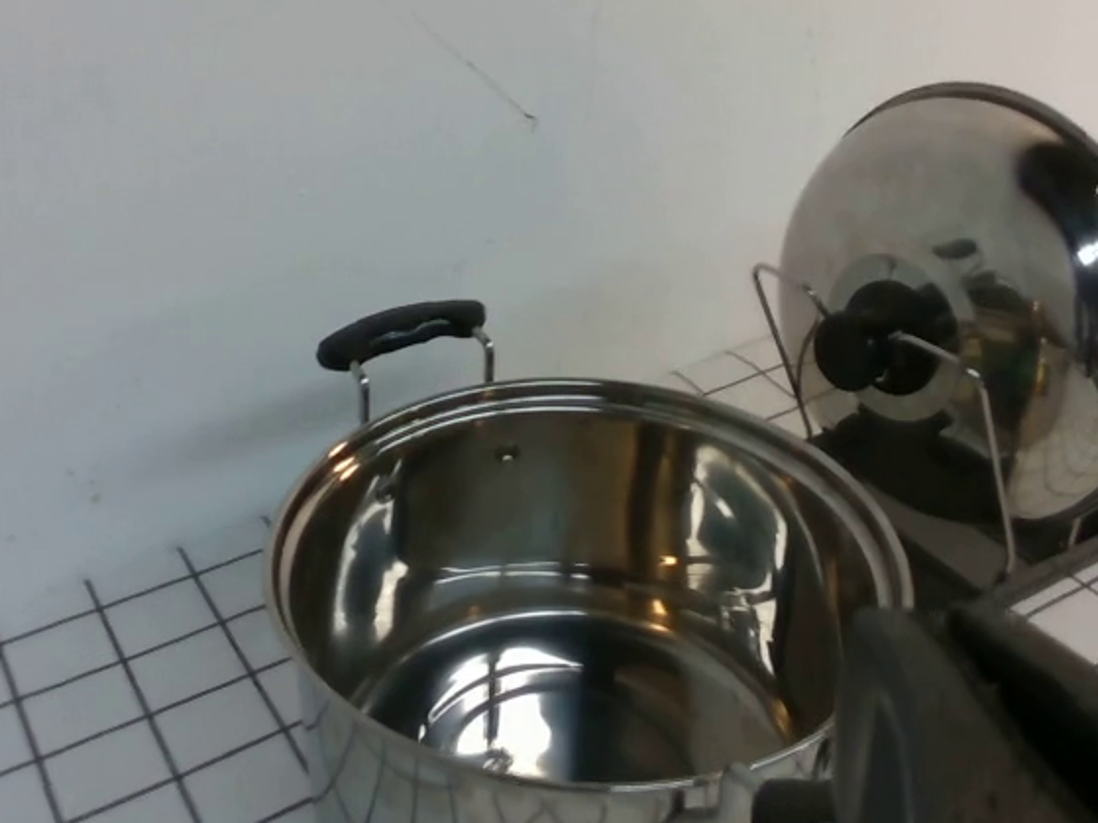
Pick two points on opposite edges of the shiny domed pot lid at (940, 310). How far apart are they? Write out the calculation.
Actual size ≈ 21.5 cm
Opposite edges: (940, 85), (940, 515)
Size in the image = 515 - 85 = 430 px
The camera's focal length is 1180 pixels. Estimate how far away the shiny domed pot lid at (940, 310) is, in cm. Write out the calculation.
Distance = focal length * actual size / size in the image = 1180 * 21.5 / 430 = 59.0 cm
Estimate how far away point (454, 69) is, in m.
0.621
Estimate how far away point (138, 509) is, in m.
0.650
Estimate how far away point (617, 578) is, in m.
0.576
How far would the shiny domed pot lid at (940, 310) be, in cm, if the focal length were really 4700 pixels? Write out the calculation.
Distance = focal length * actual size / size in the image = 4700 * 21.5 / 430 = 235.0 cm
